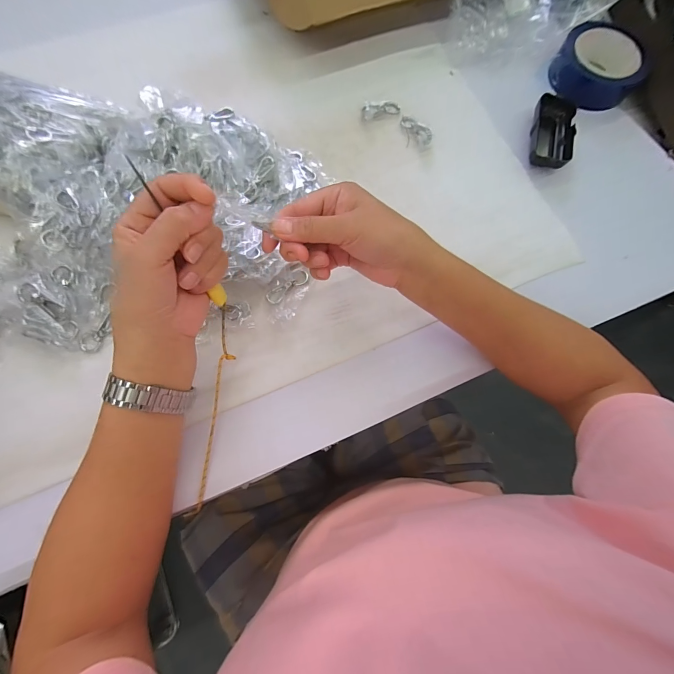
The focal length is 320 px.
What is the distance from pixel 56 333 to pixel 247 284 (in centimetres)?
20.8

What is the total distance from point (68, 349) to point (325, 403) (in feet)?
0.939

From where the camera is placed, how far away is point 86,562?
24.1 cm

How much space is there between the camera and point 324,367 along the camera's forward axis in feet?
1.179

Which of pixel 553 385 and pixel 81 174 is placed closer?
pixel 553 385

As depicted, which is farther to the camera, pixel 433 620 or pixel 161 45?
pixel 161 45

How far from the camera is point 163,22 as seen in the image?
0.464 m

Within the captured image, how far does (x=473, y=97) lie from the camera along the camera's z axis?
17.95 inches

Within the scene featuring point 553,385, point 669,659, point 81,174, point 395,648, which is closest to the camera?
point 669,659

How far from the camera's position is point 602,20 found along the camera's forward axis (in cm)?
47.9

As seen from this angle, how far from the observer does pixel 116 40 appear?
0.450 m

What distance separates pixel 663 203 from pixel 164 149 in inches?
23.37

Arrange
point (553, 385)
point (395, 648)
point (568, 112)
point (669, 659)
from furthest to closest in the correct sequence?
1. point (568, 112)
2. point (553, 385)
3. point (395, 648)
4. point (669, 659)

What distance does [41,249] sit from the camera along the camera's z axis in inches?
13.73

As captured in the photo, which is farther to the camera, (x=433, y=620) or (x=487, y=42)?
(x=487, y=42)

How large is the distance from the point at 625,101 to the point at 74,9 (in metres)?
0.809

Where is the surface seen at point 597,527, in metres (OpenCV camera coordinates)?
(0.174, 0.127, 0.214)

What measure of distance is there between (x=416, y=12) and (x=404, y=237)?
1.415 ft

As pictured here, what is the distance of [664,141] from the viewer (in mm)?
445

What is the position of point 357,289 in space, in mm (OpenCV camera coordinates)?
(24, -57, 381)

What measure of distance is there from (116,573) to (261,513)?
210mm

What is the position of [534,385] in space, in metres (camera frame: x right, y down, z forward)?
(0.206, 0.050, 0.333)

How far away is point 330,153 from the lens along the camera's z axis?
16.85 inches
